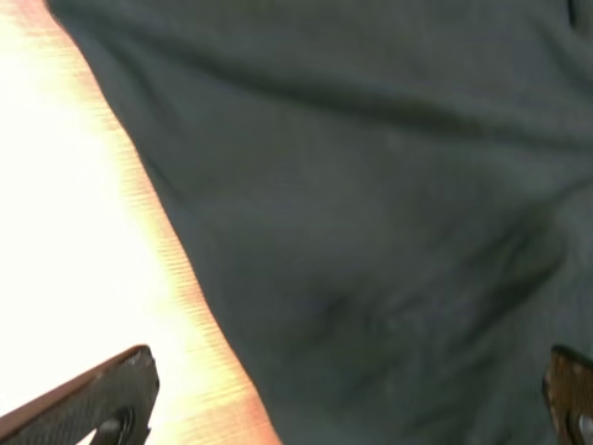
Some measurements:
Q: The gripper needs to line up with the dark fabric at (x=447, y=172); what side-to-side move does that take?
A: 2.2 inches to the right
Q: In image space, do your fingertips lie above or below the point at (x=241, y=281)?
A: below
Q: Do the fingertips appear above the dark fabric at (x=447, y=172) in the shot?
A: no
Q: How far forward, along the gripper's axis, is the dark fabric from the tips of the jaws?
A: 6.2 inches
